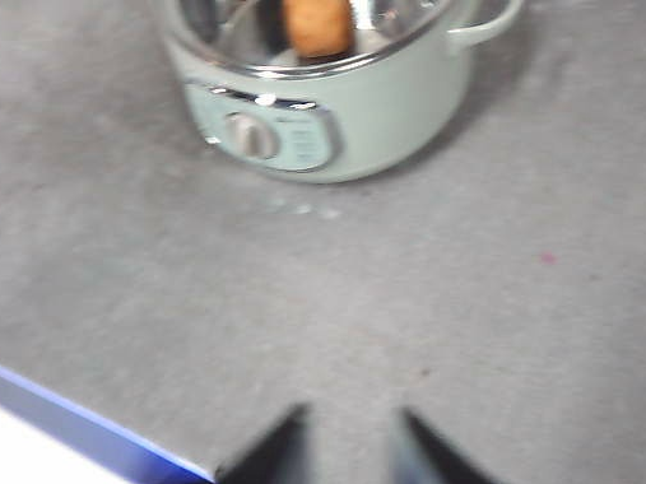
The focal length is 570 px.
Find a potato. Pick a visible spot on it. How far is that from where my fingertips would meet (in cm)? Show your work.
Where the fingertips would meet: at (357, 414), depth ≈ 13.4 cm
Potato: at (316, 23), depth ≈ 43.9 cm
Forward = object depth − fingertip depth = 43.9 − 13.4 = 30.5 cm
Right of the fingertips ≈ -3.1 cm
Down from the fingertips ≈ -23.9 cm
Straight-line distance = √(forward² + right² + down²) = √(30.5² + (-3.1)² + (-23.9)²) = 38.9 cm
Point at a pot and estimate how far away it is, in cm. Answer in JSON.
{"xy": [324, 107], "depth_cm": 38.8}
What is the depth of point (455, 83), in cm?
44.8
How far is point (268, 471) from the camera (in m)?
0.09
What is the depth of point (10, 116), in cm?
55.4
